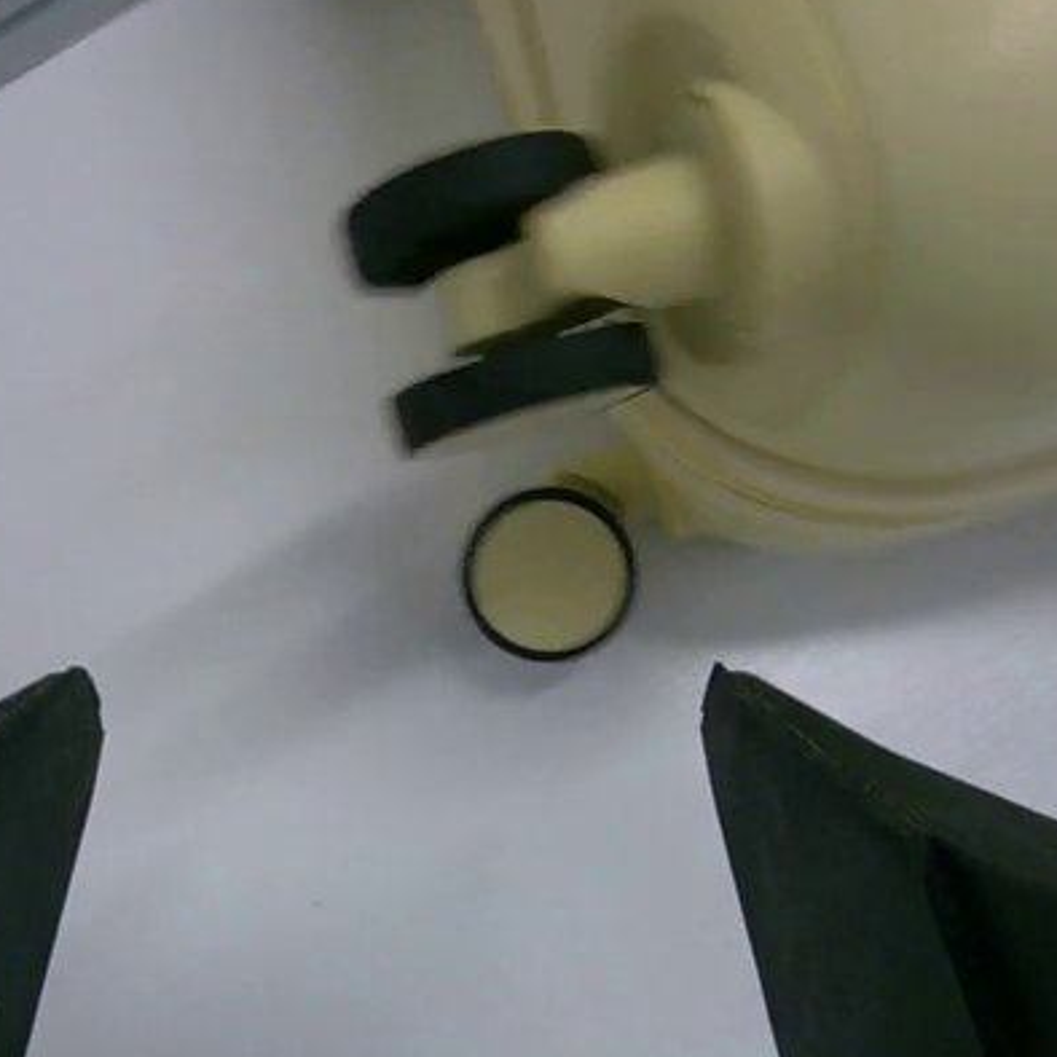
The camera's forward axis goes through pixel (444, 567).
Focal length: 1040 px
Relative to the camera, what is the 3D location of the wheels? Give three values in inches along the axes x forward, y left, z up.
(8.0, -0.3, 2.2)

